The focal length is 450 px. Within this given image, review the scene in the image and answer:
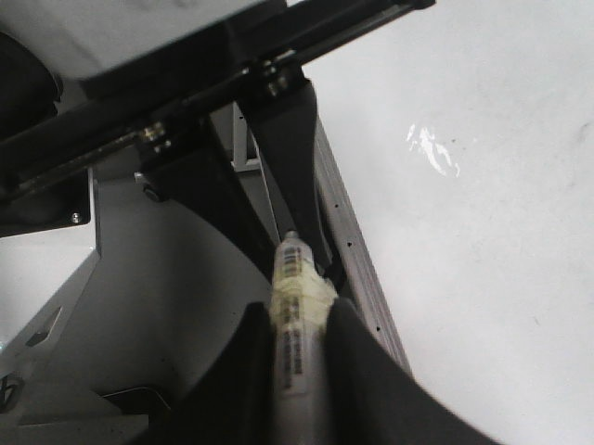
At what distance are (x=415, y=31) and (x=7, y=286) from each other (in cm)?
39.1

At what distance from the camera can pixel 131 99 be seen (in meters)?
0.14

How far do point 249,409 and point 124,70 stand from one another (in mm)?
99

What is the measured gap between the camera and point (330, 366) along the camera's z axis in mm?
91

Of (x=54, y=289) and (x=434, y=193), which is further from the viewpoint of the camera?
(x=54, y=289)

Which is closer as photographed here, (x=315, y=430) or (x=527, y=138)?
(x=315, y=430)

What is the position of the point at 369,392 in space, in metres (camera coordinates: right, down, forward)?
(0.011, 0.029, 0.074)

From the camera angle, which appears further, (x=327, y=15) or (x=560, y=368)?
(x=560, y=368)

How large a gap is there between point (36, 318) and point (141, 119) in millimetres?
316

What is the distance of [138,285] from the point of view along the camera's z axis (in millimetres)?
1169

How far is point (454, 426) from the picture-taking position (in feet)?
0.21

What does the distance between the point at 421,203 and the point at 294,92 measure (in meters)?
0.19

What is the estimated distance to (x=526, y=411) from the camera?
0.25 meters

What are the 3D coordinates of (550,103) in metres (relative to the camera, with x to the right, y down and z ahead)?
(0.157, -0.069, 0.288)

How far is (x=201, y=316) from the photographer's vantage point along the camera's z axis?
113.5cm

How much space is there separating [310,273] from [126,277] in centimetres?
115.6

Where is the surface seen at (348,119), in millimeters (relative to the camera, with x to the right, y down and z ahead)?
(39, -76, 369)

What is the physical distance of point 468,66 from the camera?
33.1 cm

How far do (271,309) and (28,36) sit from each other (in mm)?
88

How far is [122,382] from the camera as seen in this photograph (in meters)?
1.04

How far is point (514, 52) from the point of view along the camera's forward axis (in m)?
0.31

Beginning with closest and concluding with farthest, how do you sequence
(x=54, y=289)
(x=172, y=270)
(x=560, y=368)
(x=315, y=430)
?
(x=315, y=430), (x=560, y=368), (x=54, y=289), (x=172, y=270)

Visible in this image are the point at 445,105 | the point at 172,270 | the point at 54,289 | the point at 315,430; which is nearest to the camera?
the point at 315,430
